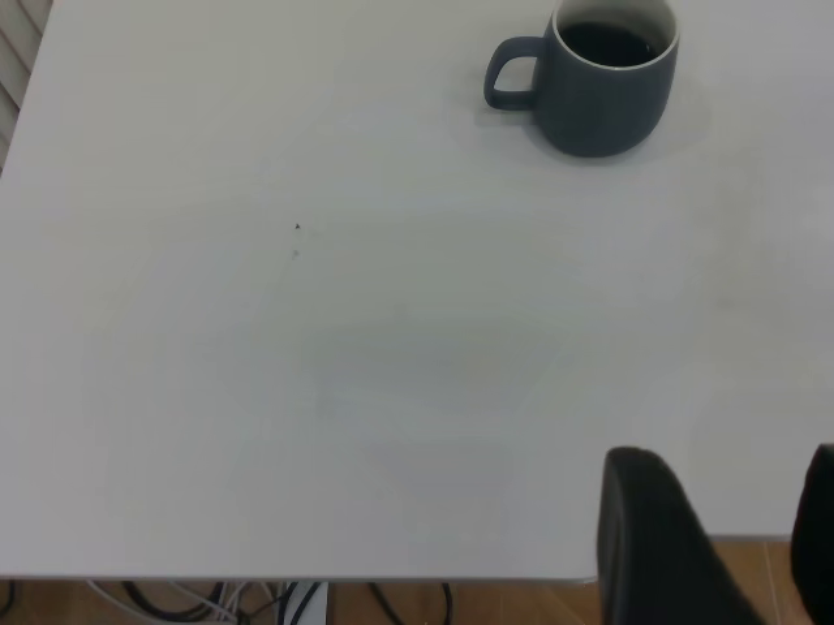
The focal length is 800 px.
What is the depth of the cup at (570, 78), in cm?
55.1
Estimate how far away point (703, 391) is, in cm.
48.9
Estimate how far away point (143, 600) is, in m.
1.436
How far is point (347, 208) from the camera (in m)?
0.556
